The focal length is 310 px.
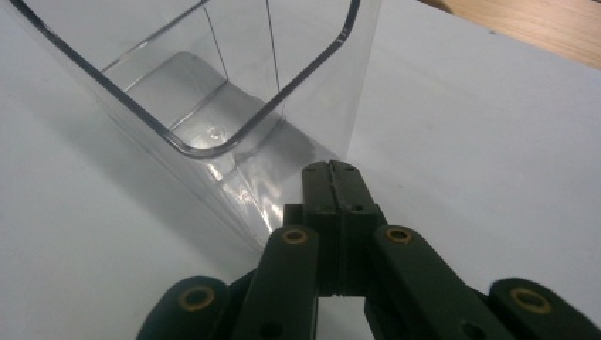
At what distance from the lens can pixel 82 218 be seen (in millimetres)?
144

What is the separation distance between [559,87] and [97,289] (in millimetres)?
252

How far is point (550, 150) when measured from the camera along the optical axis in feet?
0.50

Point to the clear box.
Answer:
(214, 106)

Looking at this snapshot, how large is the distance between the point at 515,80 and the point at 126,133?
0.22 meters

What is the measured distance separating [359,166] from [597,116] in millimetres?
129

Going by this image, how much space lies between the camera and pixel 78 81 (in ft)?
0.59

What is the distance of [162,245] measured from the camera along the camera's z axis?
5.39 inches

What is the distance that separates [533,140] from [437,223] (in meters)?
0.07

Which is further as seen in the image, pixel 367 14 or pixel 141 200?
pixel 367 14

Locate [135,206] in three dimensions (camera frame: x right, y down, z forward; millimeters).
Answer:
(-78, 17, 146)

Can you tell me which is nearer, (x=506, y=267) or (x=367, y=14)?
(x=506, y=267)

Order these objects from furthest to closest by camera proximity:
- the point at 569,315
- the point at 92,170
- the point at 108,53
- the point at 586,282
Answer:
the point at 108,53
the point at 92,170
the point at 586,282
the point at 569,315

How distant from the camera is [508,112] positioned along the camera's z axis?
0.535ft

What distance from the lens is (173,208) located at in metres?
0.14

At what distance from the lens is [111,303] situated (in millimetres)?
127

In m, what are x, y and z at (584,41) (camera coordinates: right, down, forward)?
(0.190, -0.085, 0.205)

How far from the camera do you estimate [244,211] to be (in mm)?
132
